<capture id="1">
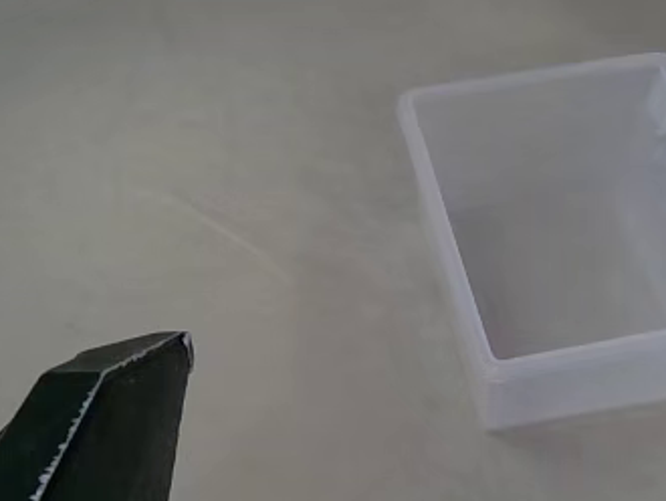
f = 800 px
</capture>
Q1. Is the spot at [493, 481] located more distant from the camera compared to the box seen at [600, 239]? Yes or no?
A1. No.

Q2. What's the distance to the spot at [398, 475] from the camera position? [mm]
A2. Approximately 183 mm.

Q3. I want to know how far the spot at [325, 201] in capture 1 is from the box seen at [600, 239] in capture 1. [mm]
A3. roughly 81 mm

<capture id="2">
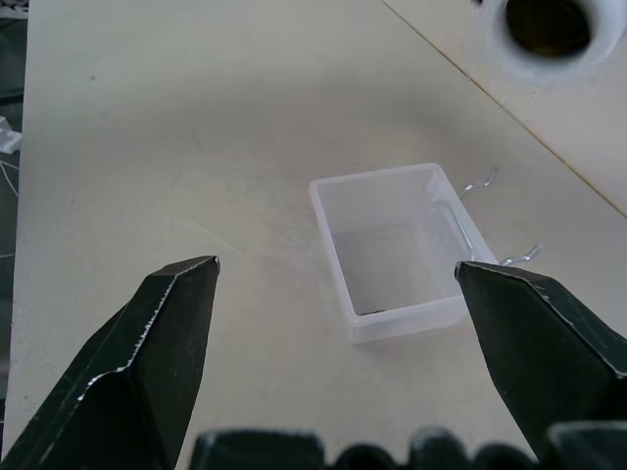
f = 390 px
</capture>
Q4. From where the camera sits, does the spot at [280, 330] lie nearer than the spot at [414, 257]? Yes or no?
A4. Yes.

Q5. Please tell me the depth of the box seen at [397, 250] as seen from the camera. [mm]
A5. It's roughly 234 mm from the lens.

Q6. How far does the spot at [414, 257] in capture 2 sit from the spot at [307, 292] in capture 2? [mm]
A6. Roughly 70 mm in a straight line.

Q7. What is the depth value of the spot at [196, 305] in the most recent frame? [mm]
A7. Roughly 86 mm.

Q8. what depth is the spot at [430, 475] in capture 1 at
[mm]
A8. That's 183 mm.

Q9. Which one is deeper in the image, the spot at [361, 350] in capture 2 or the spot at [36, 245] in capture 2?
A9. The more distant is the spot at [36, 245] in capture 2.

